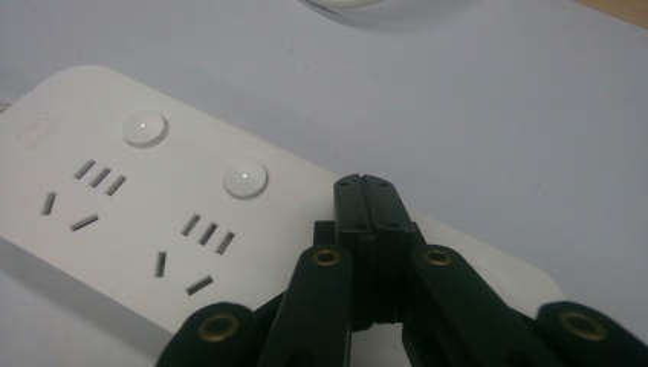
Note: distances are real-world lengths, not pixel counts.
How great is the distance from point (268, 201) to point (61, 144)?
7.4 centimetres

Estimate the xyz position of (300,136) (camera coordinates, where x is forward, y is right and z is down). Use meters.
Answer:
(0.162, -0.011, -0.023)

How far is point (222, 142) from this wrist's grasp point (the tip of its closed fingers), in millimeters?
51

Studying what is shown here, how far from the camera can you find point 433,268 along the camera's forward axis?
0.068 metres

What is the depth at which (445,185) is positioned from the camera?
6.17 inches

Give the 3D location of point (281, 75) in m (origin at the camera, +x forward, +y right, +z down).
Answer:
(0.177, -0.022, -0.058)

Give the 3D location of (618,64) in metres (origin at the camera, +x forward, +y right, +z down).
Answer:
(0.206, 0.184, -0.075)

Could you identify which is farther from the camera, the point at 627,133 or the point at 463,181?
the point at 627,133

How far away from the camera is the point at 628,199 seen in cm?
16.2

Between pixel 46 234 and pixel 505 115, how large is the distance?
206mm

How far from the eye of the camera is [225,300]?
0.096m

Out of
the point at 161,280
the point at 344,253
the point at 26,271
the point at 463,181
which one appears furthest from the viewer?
the point at 463,181

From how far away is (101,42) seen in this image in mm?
176

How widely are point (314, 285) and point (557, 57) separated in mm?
225

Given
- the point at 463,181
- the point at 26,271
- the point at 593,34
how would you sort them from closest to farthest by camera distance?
the point at 26,271 < the point at 463,181 < the point at 593,34

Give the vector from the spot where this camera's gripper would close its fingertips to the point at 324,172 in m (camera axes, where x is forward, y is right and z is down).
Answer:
(0.005, -0.008, -0.013)

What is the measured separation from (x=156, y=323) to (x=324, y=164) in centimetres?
9.4

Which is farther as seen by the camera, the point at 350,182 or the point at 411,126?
the point at 411,126

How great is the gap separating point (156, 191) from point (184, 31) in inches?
4.69

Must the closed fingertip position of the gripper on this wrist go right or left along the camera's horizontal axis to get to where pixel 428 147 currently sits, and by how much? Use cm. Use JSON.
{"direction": "right", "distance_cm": 4.4}

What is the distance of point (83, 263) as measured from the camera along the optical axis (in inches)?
3.81

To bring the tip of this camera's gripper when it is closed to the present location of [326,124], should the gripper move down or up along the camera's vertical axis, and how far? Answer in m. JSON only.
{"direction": "up", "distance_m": 0.038}

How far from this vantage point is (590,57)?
20.6 centimetres

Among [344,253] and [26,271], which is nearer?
[344,253]

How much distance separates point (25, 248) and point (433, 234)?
0.409 feet

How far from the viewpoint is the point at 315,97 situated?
0.567 ft

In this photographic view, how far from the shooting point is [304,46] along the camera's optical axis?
0.616ft
